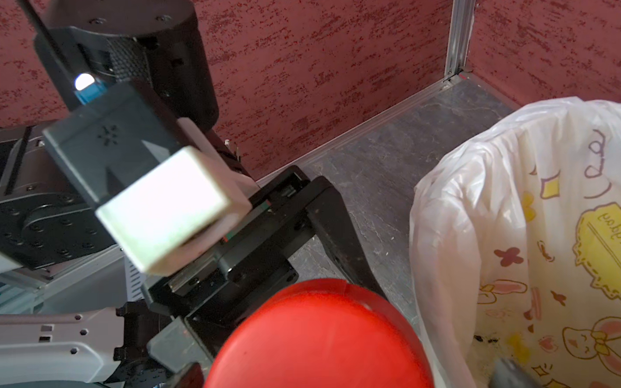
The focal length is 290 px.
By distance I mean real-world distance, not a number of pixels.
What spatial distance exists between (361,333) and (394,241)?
44.4cm

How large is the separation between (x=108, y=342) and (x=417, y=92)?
2.510 feet

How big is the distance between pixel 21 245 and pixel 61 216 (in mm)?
36

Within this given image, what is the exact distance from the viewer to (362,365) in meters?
0.073

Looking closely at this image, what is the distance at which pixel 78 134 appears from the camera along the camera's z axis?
0.284 feet

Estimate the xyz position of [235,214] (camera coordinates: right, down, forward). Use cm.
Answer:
(-2.2, 0.6, 9.4)

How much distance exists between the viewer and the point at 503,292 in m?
0.257

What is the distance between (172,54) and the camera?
0.512 feet

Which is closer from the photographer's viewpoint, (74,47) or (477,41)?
(74,47)

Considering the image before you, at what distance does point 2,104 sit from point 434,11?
2.442 feet

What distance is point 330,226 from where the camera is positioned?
152 millimetres

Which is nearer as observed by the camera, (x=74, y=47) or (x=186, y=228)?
(x=186, y=228)

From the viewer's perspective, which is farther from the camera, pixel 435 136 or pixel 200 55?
pixel 435 136

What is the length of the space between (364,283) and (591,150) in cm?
20.7

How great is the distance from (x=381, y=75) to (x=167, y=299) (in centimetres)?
64.6

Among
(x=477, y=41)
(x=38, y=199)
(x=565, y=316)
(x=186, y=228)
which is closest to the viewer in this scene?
(x=186, y=228)

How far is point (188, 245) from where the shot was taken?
8.6cm

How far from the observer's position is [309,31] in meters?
0.552

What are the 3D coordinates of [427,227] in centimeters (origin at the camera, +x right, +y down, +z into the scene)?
(7.4, 2.0, 17.8)

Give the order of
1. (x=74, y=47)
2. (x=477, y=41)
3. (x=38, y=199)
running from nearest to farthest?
(x=74, y=47)
(x=38, y=199)
(x=477, y=41)

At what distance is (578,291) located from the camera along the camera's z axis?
0.812ft

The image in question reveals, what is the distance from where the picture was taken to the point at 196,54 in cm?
16.5

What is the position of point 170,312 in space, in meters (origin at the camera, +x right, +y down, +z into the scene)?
(-0.072, 0.058, 0.159)
